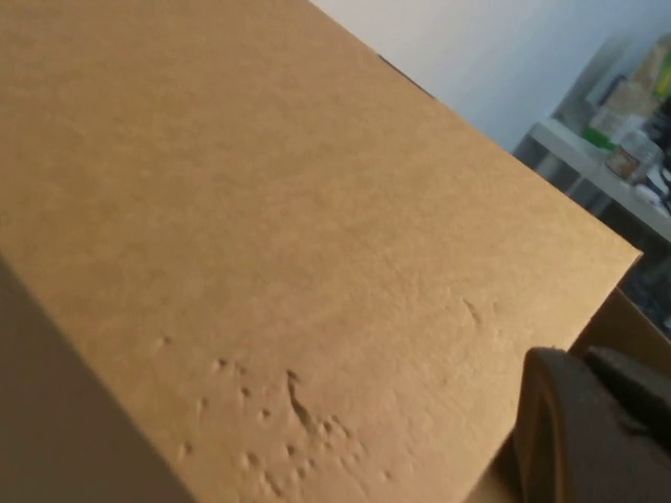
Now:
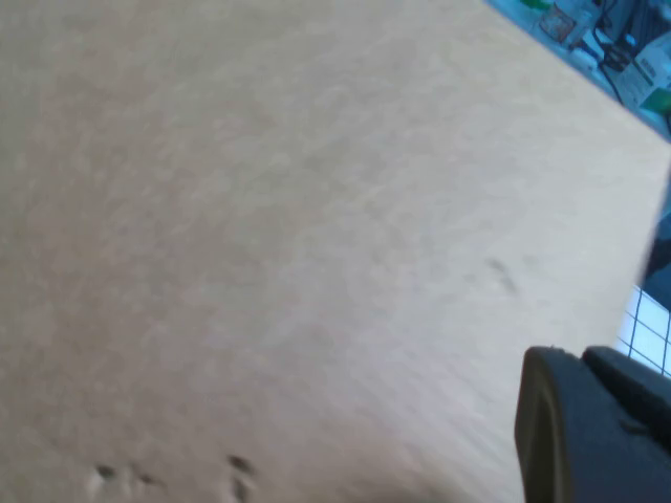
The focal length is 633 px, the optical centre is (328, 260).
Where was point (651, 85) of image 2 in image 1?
out of view
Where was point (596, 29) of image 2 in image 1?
[663, 169]
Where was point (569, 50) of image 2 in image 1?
[633, 186]
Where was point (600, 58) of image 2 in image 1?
[663, 194]
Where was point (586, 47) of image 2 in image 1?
[650, 183]
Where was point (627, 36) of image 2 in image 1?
out of view
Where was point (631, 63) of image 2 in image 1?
out of view
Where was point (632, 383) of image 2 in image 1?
on the gripper
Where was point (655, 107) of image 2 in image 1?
out of view
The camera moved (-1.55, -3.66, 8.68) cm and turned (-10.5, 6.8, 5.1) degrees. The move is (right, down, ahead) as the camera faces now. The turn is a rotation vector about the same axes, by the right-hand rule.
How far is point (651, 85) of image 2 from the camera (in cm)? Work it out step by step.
In image 1: out of view, so can't triangulate
Depth ≈ 100.9 cm
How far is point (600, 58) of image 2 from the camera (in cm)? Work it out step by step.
In image 1: (663, 194)
Lens distortion: small
With the camera's turn undone = (663, 194) rotated by (10.5, -6.8, -5.1) degrees = (571, 54)
Disparity in x = 571 − 600 = -29 px
Pixels from centre = 571 − 328 = 243 px
Depth = (focal length × move right − pixels from centre × move ahead) / disparity = (633 × (-1.55) − 243 × 8.68) / (-29) = (-981.15 − 2109.24) / (-29) = -3090.39 / (-29) = 106.6 cm
